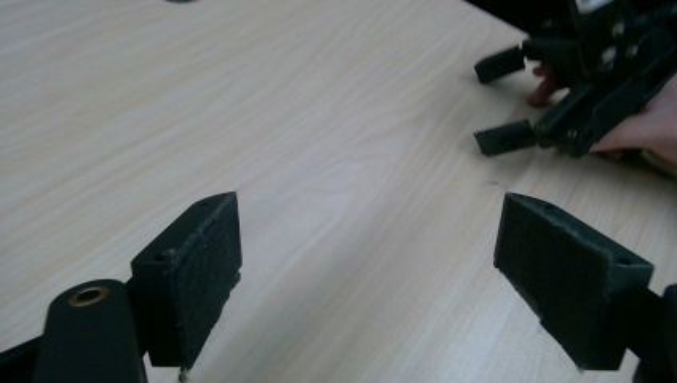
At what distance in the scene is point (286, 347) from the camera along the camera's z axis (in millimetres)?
186

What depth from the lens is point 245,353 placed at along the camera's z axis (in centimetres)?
18.2

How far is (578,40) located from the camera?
9.88 inches

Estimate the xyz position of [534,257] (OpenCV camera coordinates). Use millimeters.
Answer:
(46, 16, 82)

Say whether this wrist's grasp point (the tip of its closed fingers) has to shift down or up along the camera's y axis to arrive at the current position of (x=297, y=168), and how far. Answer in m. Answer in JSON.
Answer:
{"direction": "up", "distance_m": 0.024}

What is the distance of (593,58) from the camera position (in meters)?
0.23

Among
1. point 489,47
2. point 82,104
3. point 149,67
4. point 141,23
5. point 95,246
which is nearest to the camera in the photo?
point 95,246

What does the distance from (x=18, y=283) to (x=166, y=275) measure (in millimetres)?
190

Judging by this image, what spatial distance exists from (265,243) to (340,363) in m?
0.08

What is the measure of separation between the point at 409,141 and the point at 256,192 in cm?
12.9

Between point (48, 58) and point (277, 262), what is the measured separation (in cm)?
25.6

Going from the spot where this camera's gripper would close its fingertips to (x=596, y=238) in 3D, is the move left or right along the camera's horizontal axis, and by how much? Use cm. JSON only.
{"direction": "right", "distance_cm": 4.3}

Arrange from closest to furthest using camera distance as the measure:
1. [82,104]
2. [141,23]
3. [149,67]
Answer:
[82,104] < [149,67] < [141,23]

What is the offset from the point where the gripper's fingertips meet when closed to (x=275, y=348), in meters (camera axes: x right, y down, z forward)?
(-0.044, 0.077, 0.072)

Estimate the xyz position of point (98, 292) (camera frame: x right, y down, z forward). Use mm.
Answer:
(-44, 18, 62)

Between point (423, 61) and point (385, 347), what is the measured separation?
271 millimetres

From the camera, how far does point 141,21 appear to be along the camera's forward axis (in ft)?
1.04

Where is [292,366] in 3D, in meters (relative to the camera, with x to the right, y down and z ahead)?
(-0.024, 0.092, 0.182)

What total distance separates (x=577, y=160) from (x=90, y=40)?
0.43 m

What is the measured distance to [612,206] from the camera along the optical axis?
27.3cm

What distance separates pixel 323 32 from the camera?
1.139 ft

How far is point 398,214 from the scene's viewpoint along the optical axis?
0.24 meters

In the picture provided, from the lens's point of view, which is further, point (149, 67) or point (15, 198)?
point (149, 67)

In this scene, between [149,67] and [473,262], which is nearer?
[473,262]

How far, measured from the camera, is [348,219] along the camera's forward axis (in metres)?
0.23

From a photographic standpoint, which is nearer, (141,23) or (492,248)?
(492,248)

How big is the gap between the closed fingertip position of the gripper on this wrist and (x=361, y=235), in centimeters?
11.8
